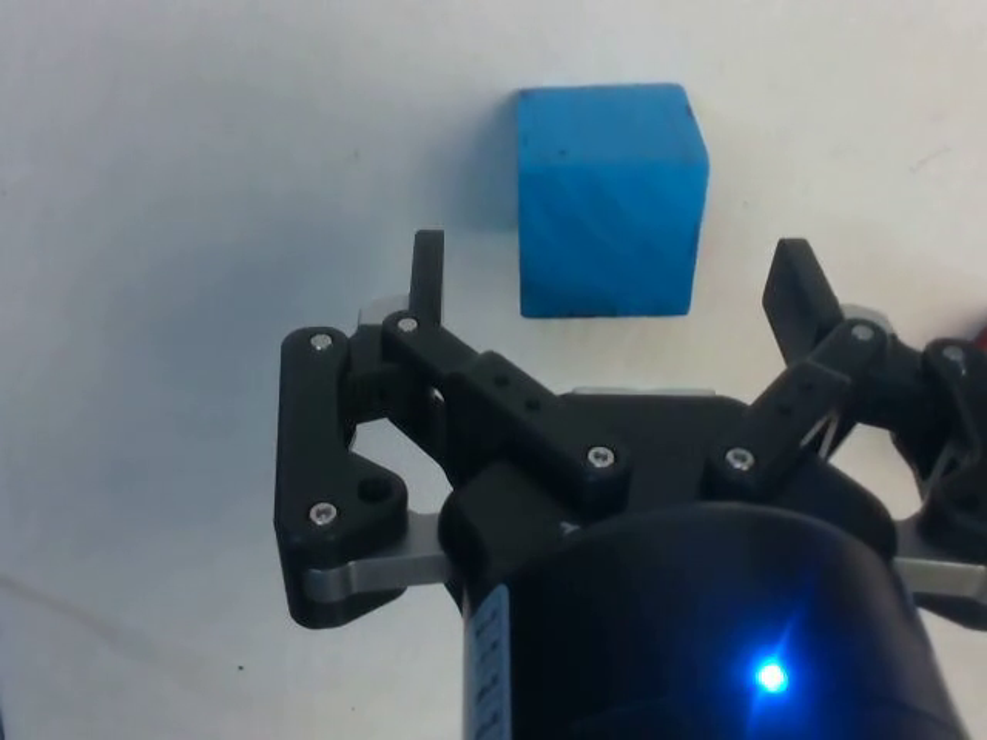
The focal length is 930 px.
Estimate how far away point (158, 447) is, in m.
0.385
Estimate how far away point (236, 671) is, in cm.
48.9
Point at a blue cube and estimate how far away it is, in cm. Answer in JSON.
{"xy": [611, 154], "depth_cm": 24.6}
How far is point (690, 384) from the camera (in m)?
0.356
